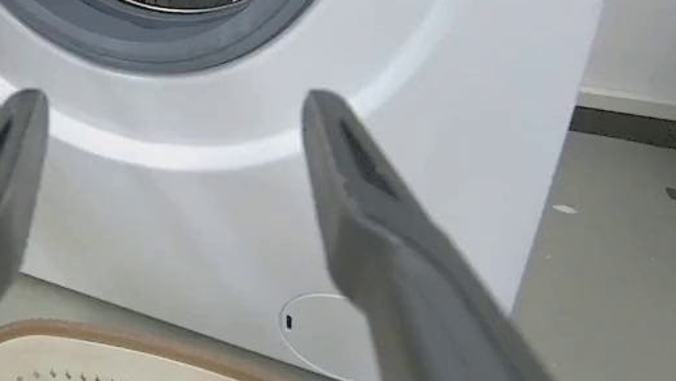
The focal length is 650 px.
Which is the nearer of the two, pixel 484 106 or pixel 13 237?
pixel 13 237

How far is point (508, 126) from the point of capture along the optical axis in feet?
1.402

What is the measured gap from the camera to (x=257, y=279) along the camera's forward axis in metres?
0.574

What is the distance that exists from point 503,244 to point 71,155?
344 millimetres

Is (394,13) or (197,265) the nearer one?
(394,13)

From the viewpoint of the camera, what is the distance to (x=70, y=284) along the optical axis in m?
0.660

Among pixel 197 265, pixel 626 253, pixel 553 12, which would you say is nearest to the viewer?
pixel 553 12

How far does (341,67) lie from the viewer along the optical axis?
444mm

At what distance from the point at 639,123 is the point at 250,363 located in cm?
62.9

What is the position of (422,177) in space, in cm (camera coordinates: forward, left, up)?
(46.5, -5.4, 1.0)

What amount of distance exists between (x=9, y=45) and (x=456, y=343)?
524 mm

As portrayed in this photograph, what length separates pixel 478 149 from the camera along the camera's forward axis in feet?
1.450

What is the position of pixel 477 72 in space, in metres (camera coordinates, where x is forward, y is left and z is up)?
(0.406, -0.080, 0.071)

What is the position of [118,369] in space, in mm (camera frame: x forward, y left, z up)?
(510, 170, -142)

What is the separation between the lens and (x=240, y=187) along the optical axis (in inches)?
20.12

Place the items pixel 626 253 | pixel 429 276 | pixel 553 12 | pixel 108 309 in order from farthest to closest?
1. pixel 626 253
2. pixel 108 309
3. pixel 553 12
4. pixel 429 276

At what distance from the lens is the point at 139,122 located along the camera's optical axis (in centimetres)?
51.4

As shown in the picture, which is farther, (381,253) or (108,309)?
(108,309)

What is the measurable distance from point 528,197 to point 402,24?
137 mm

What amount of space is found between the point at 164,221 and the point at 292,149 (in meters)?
0.153

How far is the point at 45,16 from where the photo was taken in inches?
18.55

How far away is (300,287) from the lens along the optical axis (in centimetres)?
56.6

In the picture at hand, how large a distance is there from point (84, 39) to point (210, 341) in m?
0.332
